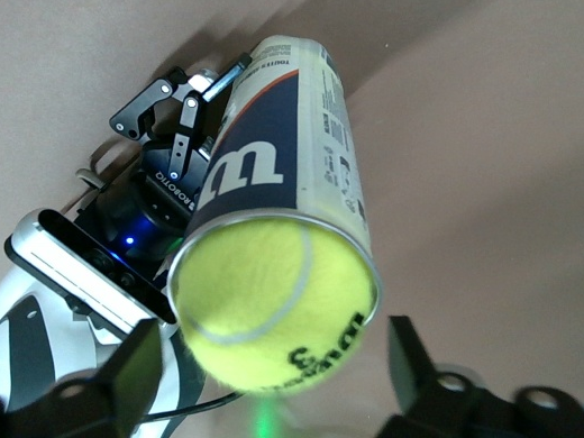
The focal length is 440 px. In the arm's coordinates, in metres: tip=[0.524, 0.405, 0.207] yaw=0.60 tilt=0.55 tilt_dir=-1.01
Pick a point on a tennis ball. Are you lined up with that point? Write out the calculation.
Tennis ball: pixel (272, 294)
Where the gripper would land: (275, 328)
Error right in the image ≈ 0.000 m
Error up in the image ≈ 0.025 m
Image right, in the arm's axes = (cos(yaw), sin(yaw)) = (cos(0.60), sin(0.60)) = (0.825, 0.565)
Image up, in the arm's axes = (-sin(yaw), cos(yaw)) = (-0.565, 0.825)
Move = error right × image right + error up × image up = 0.000 × (0.825, 0.565) + 0.025 × (-0.565, 0.825) = (-0.014, 0.021) m
New position = tip + move = (0.524, 0.405) + (-0.014, 0.021) = (0.510, 0.426) m
Length of the move = √((-0.014)² + 0.021²) = 0.025 m
Lined up (within 0.02 m)? 0.025 ≥ 0.02, so no
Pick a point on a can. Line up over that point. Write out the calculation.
Can: pixel (284, 117)
Where the gripper would land: (275, 328)
Error right in the image ≈ 0.001 m
Error up in the image ≈ 0.044 m
Image right, in the arm's axes = (cos(yaw), sin(yaw)) = (cos(0.60), sin(0.60)) = (0.825, 0.565)
Image up, in the arm's axes = (-sin(yaw), cos(yaw)) = (-0.565, 0.825)
Move = error right × image right + error up × image up = 0.001 × (0.825, 0.565) + 0.044 × (-0.565, 0.825) = (-0.024, 0.037) m
New position = tip + move = (0.524, 0.405) + (-0.024, 0.037) = (0.500, 0.442) m
Length of the move = √((-0.024)² + 0.037²) = 0.044 m
Already lined up (within 0.02 m)? 0.044 ≥ 0.02, so no
